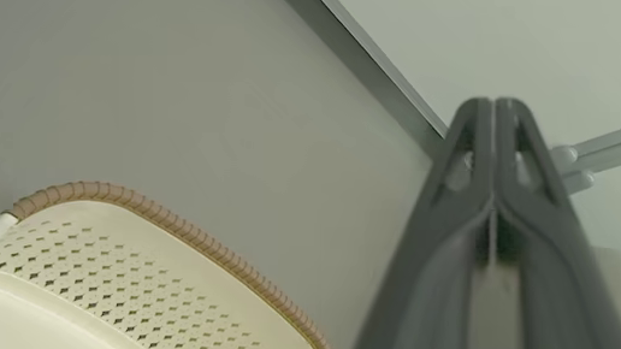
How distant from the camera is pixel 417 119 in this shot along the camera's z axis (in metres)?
0.991

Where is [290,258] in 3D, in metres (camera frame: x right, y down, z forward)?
(-0.018, 0.094, 0.722)

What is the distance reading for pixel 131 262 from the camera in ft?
1.579

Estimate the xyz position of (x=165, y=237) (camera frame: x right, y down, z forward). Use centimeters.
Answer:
(-9.4, 4.1, 45.1)

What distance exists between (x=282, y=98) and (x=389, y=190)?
0.730 ft

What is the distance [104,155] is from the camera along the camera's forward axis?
60.1cm

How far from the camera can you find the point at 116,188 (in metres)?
0.422

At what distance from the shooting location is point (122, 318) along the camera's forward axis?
1.766 ft

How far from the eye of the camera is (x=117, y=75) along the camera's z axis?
0.627 m

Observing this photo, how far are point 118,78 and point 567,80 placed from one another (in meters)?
0.550

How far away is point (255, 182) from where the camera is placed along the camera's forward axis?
71.4cm

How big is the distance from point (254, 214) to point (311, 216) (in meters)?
0.086

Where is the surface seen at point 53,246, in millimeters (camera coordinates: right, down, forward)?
(-170, 46, 474)

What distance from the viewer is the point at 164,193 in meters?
0.630

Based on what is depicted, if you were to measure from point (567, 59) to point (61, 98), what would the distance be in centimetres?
57.9

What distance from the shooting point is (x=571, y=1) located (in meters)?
0.671

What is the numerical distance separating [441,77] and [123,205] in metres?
0.524

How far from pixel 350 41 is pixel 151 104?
1.199 feet
